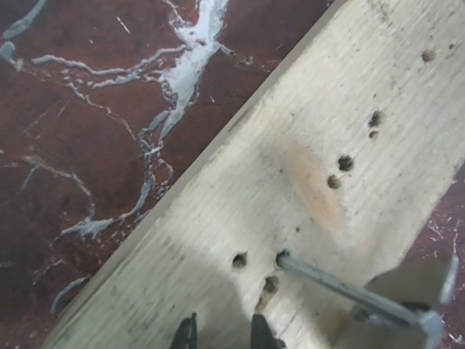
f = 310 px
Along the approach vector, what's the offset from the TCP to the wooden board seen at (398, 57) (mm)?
63
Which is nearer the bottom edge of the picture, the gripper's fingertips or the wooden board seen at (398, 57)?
the gripper's fingertips
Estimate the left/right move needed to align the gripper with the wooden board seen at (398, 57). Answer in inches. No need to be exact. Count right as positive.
3
